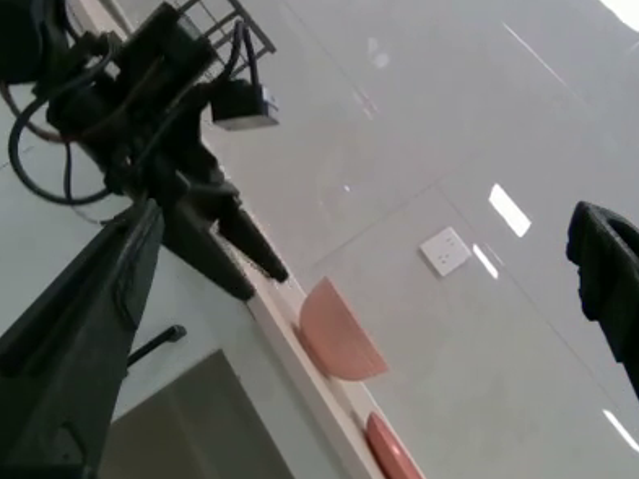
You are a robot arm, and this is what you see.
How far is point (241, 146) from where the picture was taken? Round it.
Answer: I'd estimate 139 centimeters.
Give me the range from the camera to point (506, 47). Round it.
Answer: Close to 132 centimeters.
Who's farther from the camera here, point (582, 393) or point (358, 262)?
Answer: Looks like point (358, 262).
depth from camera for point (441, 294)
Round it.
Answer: About 117 centimeters from the camera.
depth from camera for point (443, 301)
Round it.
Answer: It's 117 centimeters away.
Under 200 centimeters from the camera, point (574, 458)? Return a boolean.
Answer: True
